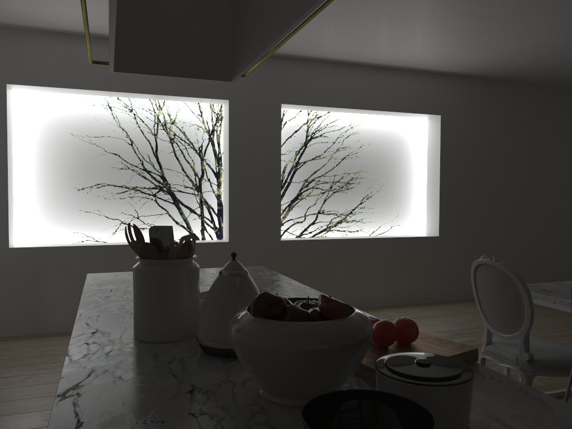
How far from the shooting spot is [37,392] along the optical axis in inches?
108

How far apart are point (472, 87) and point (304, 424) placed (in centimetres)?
528

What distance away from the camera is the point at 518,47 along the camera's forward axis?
4213 mm

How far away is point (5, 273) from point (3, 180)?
0.72m

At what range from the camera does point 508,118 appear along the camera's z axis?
544 cm

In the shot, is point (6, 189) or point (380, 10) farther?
point (6, 189)

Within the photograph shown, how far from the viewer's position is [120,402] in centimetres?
89

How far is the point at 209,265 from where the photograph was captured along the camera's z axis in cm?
437

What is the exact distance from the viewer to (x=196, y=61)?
5.40ft

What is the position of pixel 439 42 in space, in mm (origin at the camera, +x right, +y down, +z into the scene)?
(1274, -1422, 4100)

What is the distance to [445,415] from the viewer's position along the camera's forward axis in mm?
748

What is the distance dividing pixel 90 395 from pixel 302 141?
14.2 feet

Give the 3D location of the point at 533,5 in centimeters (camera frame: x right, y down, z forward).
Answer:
(165, -139, 329)

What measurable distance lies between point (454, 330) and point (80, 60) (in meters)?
3.74

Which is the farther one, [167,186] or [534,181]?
[534,181]

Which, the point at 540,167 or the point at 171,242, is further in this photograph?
the point at 540,167

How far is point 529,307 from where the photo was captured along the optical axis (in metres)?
2.16

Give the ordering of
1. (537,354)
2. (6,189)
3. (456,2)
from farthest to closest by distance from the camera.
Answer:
(6,189) > (456,2) > (537,354)

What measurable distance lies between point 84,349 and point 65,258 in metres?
3.07

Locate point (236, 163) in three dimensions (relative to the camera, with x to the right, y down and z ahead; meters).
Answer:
(-0.45, -0.45, 4.42)

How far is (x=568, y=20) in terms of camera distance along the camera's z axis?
3.58 meters

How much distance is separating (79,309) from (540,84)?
5.61m

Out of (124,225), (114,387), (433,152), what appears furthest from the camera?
(433,152)
